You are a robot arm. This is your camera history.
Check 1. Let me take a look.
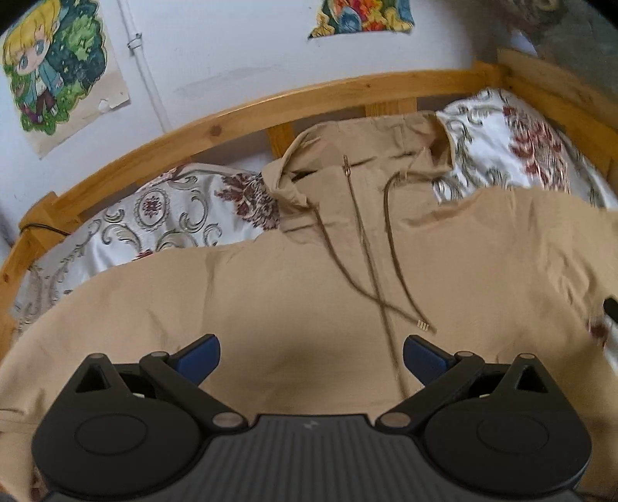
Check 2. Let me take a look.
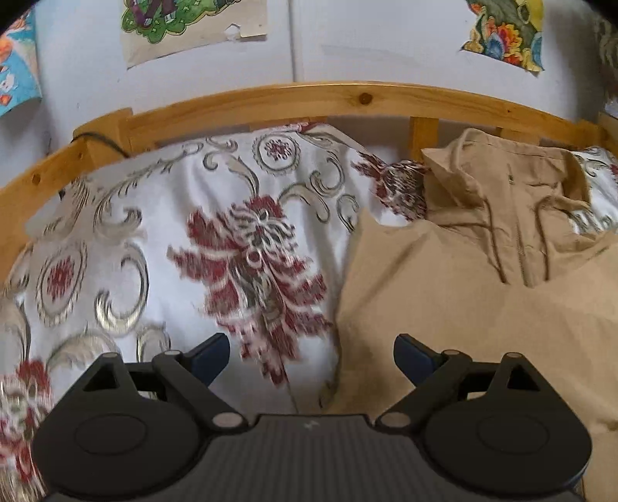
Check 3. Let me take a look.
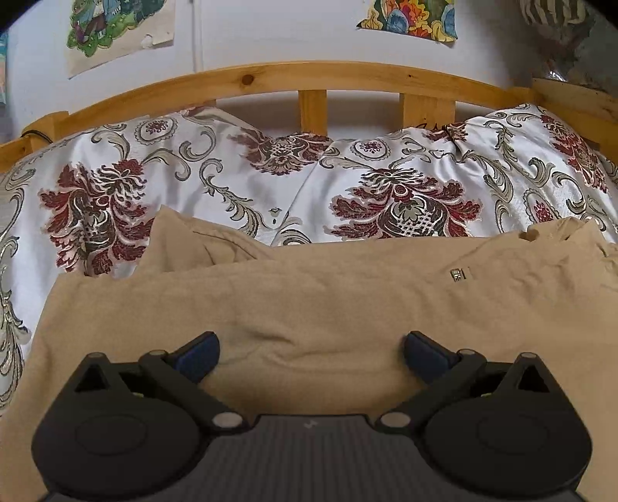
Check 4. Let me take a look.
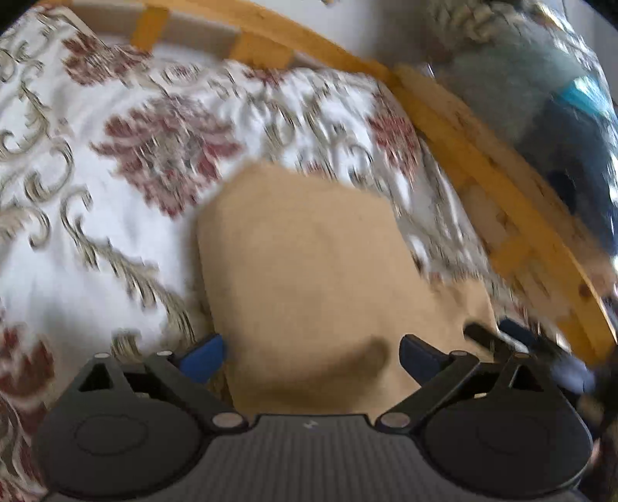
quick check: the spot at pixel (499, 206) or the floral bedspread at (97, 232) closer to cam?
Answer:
The floral bedspread at (97, 232).
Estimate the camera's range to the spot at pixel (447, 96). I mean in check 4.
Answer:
About 50.6 centimetres.
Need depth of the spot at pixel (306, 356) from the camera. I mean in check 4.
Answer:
About 13.7 centimetres.
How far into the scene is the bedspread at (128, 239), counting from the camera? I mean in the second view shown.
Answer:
About 20.8 centimetres.
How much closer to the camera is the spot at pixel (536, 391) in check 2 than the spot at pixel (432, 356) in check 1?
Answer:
4.0 centimetres.
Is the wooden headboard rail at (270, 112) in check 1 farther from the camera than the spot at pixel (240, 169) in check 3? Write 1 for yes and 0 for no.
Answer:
1
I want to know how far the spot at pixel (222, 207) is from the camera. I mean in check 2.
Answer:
About 27.0 centimetres.
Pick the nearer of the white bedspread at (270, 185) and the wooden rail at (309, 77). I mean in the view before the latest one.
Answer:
The white bedspread.
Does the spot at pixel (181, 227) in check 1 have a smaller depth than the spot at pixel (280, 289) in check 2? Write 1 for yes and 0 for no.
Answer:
0
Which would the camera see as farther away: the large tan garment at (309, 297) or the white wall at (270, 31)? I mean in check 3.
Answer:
The white wall.
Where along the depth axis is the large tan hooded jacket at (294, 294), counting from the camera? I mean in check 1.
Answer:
About 33.7 centimetres.
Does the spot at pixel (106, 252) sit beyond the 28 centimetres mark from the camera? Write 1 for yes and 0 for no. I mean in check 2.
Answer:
0
